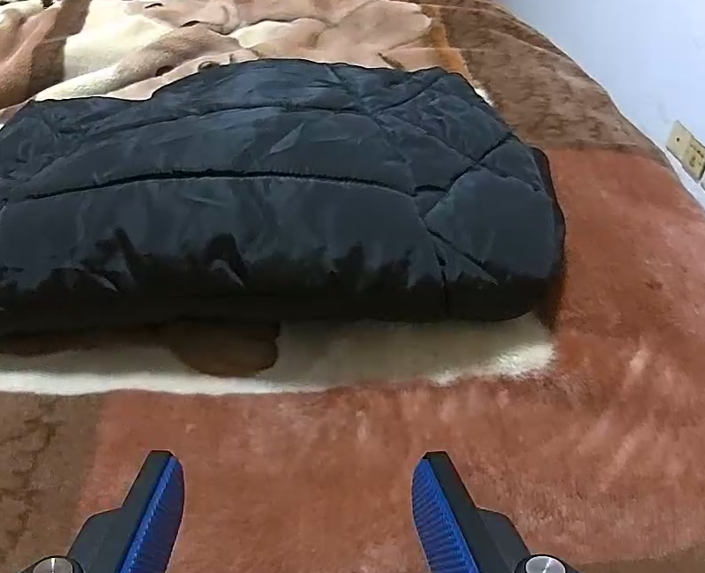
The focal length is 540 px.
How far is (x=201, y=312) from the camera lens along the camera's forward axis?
0.347 meters

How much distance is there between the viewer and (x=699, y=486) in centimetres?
27.6

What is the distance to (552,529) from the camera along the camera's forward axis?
10.80 inches

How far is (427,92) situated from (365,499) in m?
0.338

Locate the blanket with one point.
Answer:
(608, 443)

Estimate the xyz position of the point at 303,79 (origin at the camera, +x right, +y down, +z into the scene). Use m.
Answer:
(-0.038, -0.173, 0.429)

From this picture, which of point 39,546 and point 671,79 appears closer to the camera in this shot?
point 39,546

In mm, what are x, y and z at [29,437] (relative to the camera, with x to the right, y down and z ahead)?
(-211, 97, 301)

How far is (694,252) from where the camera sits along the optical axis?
0.422 m

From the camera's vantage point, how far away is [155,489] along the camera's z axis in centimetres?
9.5

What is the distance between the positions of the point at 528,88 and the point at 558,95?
4.1 centimetres

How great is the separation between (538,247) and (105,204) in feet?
0.950

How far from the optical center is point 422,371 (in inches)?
14.64

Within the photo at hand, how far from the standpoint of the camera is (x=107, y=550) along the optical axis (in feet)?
0.248

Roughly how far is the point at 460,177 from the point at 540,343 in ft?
0.427

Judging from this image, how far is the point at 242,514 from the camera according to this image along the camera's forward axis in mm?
279

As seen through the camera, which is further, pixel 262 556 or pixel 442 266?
pixel 442 266

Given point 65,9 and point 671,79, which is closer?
point 65,9

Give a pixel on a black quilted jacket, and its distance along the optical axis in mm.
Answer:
(237, 214), 326 mm
